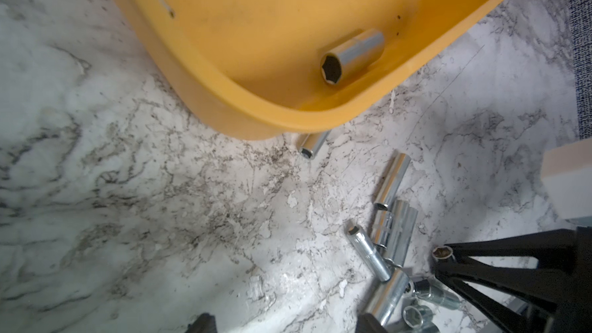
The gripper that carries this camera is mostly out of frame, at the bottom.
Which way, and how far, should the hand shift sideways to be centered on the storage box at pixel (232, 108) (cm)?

1.3 centimeters left

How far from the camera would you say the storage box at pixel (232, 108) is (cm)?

6.2 centimeters

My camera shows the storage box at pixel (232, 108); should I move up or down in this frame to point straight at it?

Up

